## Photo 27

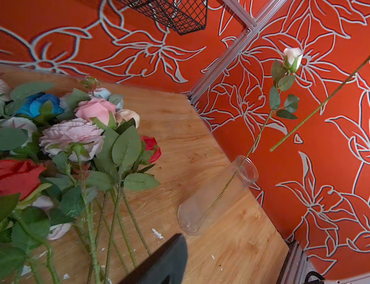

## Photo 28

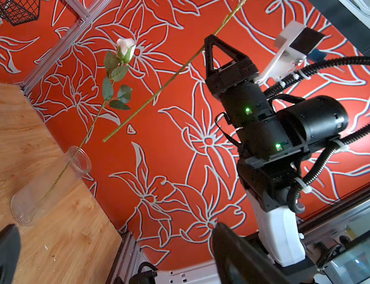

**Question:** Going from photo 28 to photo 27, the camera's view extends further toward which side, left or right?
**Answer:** Left

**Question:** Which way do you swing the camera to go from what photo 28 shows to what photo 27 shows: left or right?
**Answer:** Left

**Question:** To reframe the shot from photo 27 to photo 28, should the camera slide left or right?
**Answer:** Right

